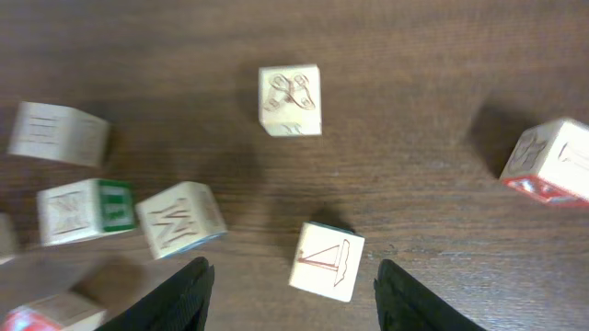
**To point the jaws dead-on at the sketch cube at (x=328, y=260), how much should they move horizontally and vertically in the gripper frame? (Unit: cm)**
1.7 centimeters right and 2.8 centimeters down

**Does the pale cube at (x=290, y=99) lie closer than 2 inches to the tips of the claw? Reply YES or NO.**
NO

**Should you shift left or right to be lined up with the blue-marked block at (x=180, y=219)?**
Left

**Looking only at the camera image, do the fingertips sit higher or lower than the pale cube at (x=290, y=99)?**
Lower

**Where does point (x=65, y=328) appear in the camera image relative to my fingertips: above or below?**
Below

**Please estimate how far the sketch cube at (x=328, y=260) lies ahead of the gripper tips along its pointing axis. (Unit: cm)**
Roughly 3.7 centimeters

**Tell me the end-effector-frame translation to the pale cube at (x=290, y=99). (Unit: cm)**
0.1 centimeters left, 3.8 centimeters up and 8.3 centimeters forward

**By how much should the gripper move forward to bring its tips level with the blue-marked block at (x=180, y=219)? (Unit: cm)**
Roughly 5.3 centimeters

